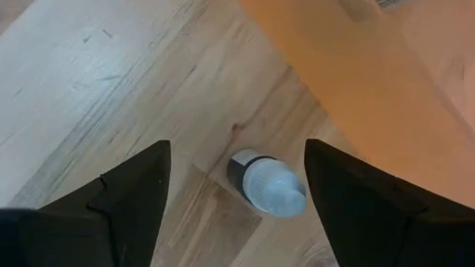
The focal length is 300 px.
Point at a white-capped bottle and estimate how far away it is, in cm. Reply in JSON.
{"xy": [267, 188], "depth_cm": 9.7}
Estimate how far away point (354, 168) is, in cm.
7.9
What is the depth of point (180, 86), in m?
0.134
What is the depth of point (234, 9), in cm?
14.1
